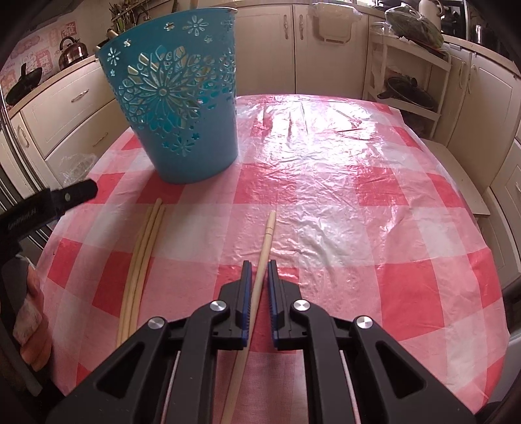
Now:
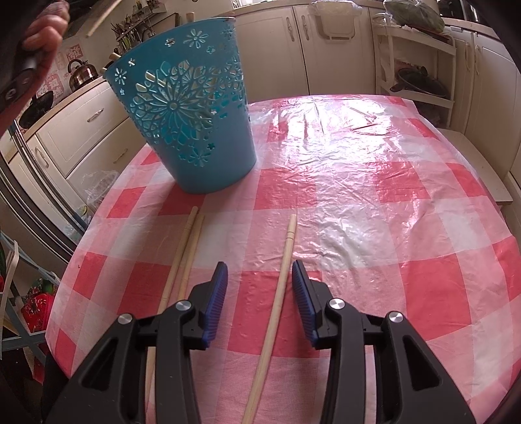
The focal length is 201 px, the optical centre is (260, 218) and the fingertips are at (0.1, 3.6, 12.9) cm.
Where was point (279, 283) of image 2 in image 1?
[257, 278]
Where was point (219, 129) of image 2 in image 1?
[206, 120]
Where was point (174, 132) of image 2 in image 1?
[160, 119]
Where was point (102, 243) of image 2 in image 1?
[78, 229]
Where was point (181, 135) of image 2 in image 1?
[166, 122]
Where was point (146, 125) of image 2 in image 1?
[132, 109]
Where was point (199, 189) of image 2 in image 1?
[179, 179]
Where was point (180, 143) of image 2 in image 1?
[165, 131]
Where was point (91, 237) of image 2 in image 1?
[67, 222]
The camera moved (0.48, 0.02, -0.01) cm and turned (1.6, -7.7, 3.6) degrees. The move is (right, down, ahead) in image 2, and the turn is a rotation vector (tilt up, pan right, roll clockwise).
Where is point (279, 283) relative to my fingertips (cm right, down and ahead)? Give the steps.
Match in image 1: (257, 278)
Lens distortion: small
With the camera's turn undone = (257, 278) rotated by (-1.6, 7.7, -3.6) degrees = (288, 284)
Parallax in x = 288 - 279 = 9 px, too small to triangulate
Depth by eye ≈ 12.6 cm
Right of the camera ≈ 1.3 cm
Down from the camera ≈ 4.3 cm
From the fingertips = (right, down, depth) - fingertips = (1.3, 4.3, 12.6) - (0.1, 3.6, 12.9) = (1.2, 0.7, -0.3) cm
Between the fingers? yes
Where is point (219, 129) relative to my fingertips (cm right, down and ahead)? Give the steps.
Match in image 1: (206, 120)
Lens distortion: too large to triangulate
Depth by eye ≈ 15.8 cm
Right of the camera ≈ -3.5 cm
Down from the camera ≈ -7.6 cm
From the fingertips = (right, down, depth) - fingertips = (-3.5, -7.6, 15.8) - (0.1, 3.6, 12.9) = (-3.6, -11.2, 2.9) cm
Between the fingers? no
